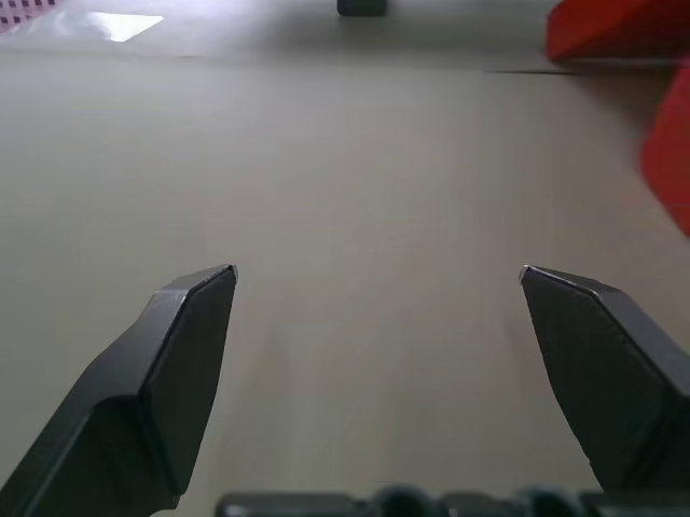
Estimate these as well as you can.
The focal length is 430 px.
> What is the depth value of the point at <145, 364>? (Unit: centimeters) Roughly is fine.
6 centimeters
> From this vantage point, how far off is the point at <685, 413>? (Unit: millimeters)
61 millimeters
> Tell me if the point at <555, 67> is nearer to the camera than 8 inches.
no
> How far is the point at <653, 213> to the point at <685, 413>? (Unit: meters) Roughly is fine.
0.14 meters
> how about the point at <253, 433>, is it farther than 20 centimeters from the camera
no
